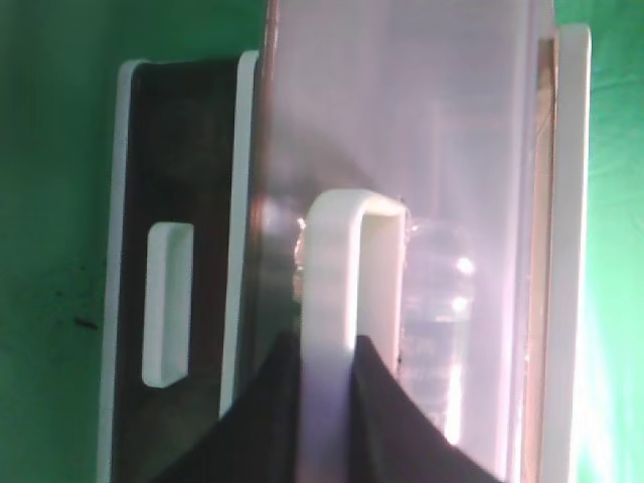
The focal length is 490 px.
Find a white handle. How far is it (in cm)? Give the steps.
Location: (168, 277)
Opposite edges: (164, 387), (171, 223)
Size in the image = √((171 - 164)² + (387 - 223)²) = 164 px
Real size ≈ 8.5 cm
Distance = focal length × real size / size in the image = 490 × 8.5 / 164 = 25.4 cm
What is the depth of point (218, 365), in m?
0.272
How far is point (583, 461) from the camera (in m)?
0.445
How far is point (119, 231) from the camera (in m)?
0.292
